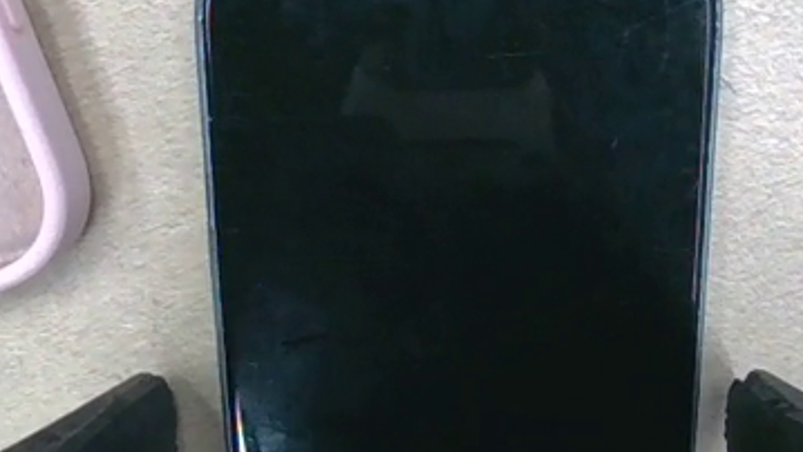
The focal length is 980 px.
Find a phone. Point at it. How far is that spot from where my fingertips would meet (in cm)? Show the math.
Where the fingertips would meet: pixel (450, 391), depth ~ 15.0 cm
Phone: pixel (457, 345), depth ~ 14.4 cm
Ahead = object depth - fingertip depth = 14.4 - 15.0 = -0.6 cm
Right of the fingertips ~ 0.1 cm
Down from the fingertips ~ -0.7 cm
Straight-line distance = sqrt(ahead**2 + right**2 + down**2) = sqrt((-0.6)**2 + 0.1**2 + (-0.7)**2) = 0.9 cm
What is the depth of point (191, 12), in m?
0.136
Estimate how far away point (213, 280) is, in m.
0.141
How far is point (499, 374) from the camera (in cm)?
14.6
